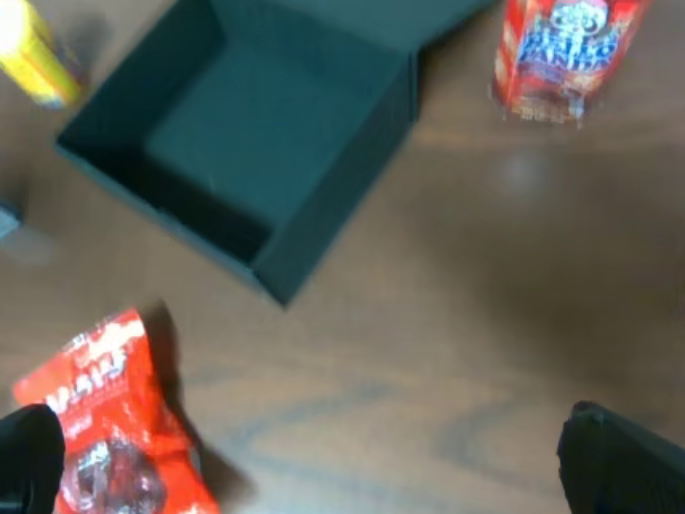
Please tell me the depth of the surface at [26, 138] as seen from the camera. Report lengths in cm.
46.6 cm
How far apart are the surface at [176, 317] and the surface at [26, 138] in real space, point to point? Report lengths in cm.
25.0 cm
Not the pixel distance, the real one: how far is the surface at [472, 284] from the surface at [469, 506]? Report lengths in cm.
13.7 cm
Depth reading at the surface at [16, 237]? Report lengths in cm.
42.6 cm
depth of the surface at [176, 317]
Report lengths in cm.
37.9 cm
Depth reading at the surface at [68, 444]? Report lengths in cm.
32.5 cm
